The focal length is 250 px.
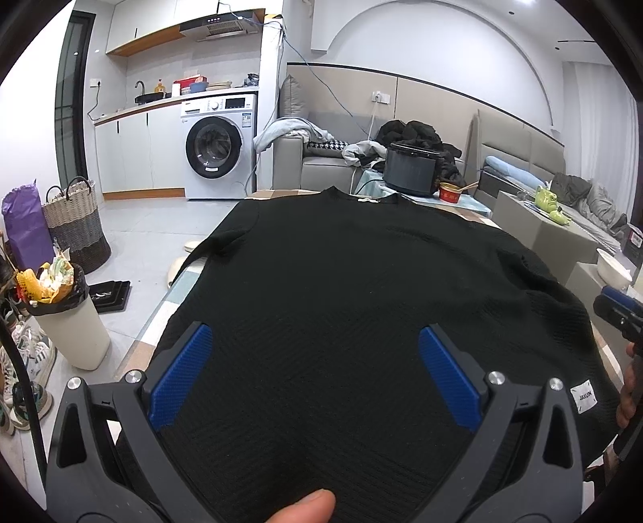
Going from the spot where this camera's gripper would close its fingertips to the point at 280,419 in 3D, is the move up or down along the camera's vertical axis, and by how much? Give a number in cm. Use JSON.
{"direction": "down", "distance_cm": 9.6}

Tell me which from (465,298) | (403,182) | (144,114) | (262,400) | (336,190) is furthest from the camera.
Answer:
(144,114)

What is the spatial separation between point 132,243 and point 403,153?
1.815 metres

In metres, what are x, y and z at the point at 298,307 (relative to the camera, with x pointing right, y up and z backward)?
(-0.018, -0.062, -0.281)

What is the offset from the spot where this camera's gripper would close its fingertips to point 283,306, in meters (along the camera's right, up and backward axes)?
(-0.036, -0.026, -0.150)

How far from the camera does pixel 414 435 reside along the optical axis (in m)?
0.150

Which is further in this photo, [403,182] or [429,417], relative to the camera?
[403,182]

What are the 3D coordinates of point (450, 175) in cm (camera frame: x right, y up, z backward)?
(92.8, 53.3, -144.6)

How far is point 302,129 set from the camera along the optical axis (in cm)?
170.7

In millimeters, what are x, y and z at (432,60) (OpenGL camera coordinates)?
(1427, 2332, -2036)

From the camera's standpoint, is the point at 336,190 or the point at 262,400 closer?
the point at 262,400

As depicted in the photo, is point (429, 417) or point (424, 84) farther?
point (424, 84)

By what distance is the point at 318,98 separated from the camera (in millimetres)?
2328

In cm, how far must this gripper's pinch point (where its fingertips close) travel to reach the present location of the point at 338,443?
11.2

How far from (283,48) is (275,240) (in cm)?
213.8

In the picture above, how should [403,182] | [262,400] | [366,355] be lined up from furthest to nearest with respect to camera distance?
[403,182]
[366,355]
[262,400]

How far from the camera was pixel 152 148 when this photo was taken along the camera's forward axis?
200.7 centimetres

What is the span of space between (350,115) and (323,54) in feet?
2.771

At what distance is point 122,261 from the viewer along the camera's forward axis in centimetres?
123.0

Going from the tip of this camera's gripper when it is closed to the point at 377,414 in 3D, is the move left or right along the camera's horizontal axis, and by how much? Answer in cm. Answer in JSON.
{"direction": "right", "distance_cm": 5.3}

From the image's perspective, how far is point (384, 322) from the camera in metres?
0.269

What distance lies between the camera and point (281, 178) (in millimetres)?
1804

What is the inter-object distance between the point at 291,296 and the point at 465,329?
0.225m

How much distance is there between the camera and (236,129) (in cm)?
177.1

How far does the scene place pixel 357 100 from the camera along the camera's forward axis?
2.373 metres

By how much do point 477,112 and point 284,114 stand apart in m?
2.476

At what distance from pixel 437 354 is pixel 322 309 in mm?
197
